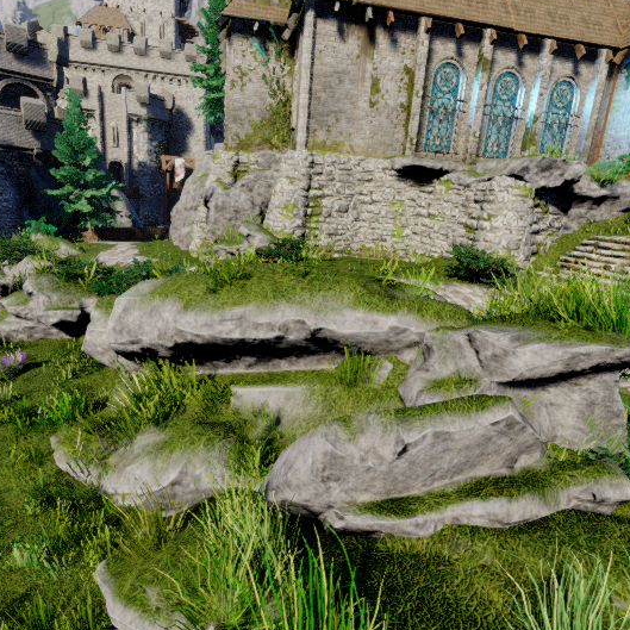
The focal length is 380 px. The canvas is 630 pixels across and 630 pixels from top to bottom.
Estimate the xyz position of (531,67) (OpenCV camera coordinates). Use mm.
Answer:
(9922, -11369, 16947)

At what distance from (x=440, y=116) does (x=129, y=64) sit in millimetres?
45675

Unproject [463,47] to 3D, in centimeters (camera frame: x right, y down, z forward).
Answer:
(651, -1175, 1609)

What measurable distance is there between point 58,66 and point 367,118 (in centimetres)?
2997

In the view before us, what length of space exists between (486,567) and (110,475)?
19.6 ft

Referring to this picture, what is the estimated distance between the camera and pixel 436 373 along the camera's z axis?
5353 mm

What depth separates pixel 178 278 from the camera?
332 inches

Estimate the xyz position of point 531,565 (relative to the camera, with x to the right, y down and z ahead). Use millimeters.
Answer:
(1720, 1976, 3191)

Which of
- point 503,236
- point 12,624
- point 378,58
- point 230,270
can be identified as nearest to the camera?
point 12,624

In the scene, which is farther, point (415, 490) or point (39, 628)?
point (39, 628)

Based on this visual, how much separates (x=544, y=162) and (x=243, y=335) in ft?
39.8

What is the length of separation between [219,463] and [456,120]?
17397 millimetres

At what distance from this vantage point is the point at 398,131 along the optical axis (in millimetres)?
16659

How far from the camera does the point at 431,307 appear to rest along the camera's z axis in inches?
240

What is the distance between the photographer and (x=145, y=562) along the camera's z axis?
4106 mm

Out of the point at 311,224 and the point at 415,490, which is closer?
the point at 415,490

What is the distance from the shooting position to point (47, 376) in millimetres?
9475

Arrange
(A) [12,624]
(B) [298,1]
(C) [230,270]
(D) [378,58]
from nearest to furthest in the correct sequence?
(A) [12,624], (C) [230,270], (B) [298,1], (D) [378,58]

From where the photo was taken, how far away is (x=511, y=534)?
351 centimetres

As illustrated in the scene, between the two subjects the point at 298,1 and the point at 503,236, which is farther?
the point at 298,1

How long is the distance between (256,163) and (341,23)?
22.5ft

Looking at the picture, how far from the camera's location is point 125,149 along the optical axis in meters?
44.1

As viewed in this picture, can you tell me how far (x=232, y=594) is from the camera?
10.9ft
